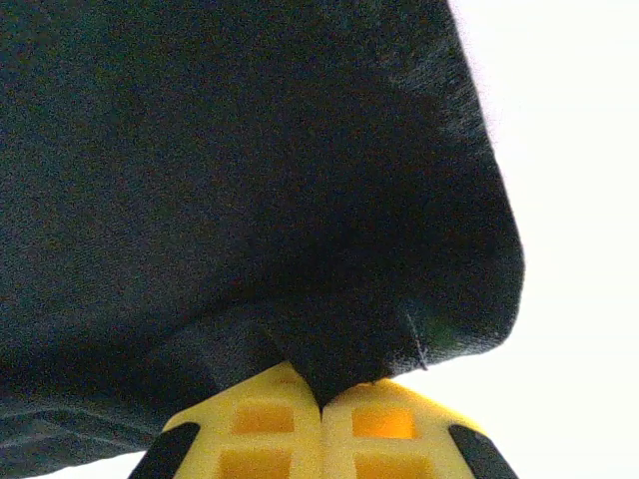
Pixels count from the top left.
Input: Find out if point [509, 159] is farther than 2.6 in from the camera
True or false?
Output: True.
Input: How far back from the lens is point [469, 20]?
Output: 2.9 in.
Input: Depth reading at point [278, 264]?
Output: 4.5 in.
